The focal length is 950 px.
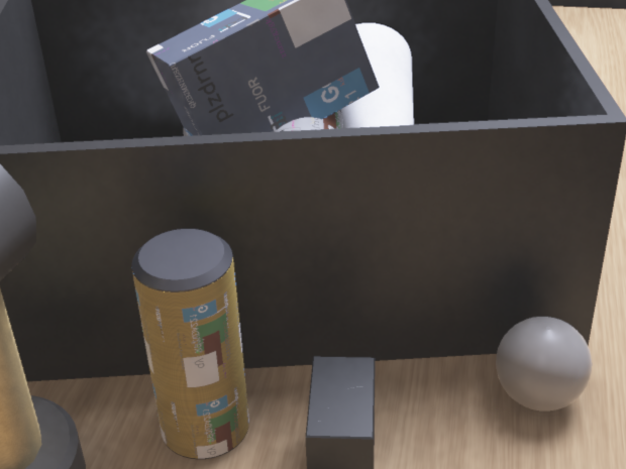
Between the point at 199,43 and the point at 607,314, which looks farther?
the point at 607,314

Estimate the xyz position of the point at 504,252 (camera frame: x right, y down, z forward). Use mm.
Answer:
(116, 11, 578)

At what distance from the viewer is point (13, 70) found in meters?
0.710

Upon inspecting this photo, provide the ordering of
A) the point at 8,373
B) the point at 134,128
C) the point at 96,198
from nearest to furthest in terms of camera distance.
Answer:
1. the point at 8,373
2. the point at 96,198
3. the point at 134,128

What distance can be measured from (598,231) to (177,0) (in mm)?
397

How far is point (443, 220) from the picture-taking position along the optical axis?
0.561m

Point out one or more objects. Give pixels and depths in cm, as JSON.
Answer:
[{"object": "box", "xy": [340, 422], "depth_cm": 49.7}, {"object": "ball", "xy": [543, 363], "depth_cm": 54.9}, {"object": "can", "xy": [193, 341], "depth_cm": 50.3}]

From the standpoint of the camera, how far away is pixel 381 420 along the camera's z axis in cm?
58.1

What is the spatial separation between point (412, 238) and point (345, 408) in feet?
0.387

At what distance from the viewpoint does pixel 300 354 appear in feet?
2.026

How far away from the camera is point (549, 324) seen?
563 mm

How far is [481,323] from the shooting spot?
610 mm

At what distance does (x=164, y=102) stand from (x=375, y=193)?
0.340 meters

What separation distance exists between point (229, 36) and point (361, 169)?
0.114 m

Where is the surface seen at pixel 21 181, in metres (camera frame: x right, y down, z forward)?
(-0.162, -0.030, 0.531)

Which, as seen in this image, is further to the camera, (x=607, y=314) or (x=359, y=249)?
(x=607, y=314)

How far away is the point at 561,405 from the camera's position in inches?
22.10

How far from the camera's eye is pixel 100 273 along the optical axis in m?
0.571
